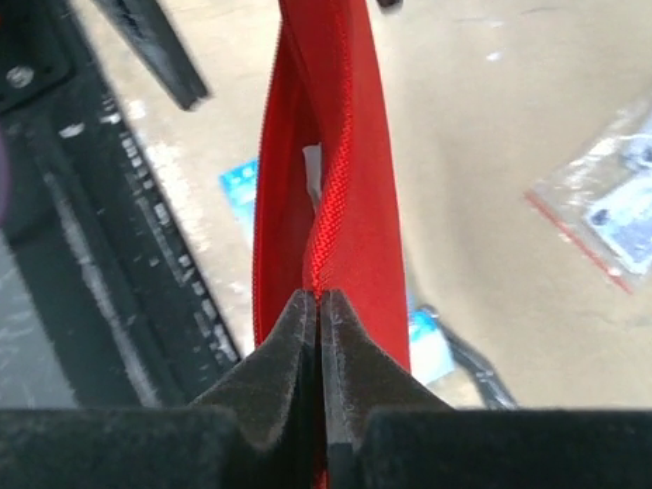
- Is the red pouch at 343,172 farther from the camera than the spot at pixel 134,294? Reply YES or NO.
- NO
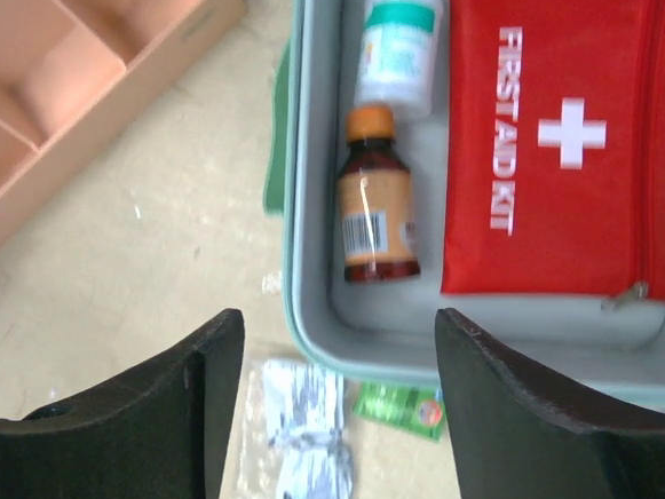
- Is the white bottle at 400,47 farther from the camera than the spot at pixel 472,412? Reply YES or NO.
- YES
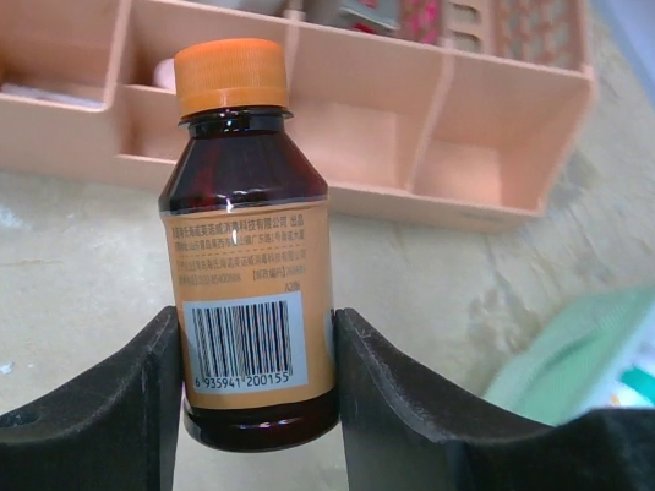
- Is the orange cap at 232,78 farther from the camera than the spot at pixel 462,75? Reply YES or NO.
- NO
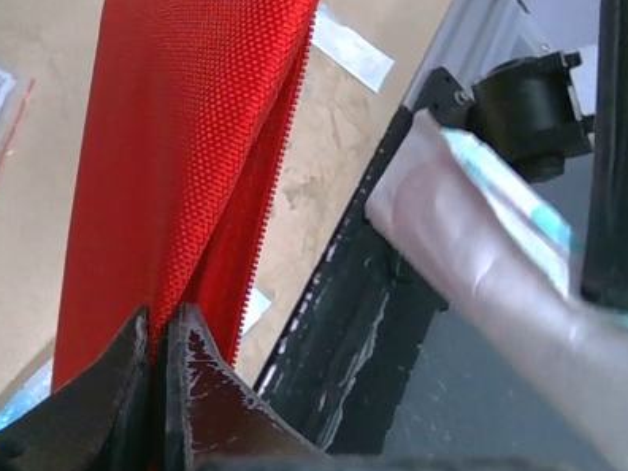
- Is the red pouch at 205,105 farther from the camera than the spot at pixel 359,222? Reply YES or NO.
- NO
